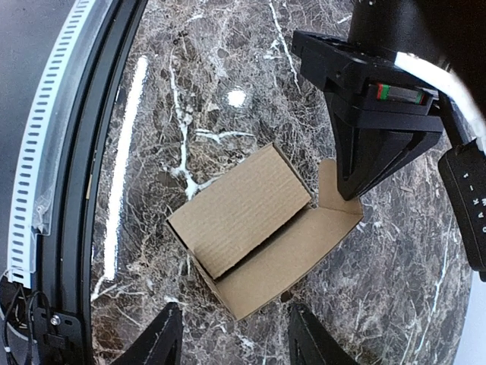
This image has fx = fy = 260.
(1) Want the white perforated strip seen at column 38, row 125 closer to the image centre? Push it from which side, left or right?
Solution: left
(2) With x growing to the right, is centre_x minus the black rail seen at column 77, row 191's x greater than zero?
Solution: yes
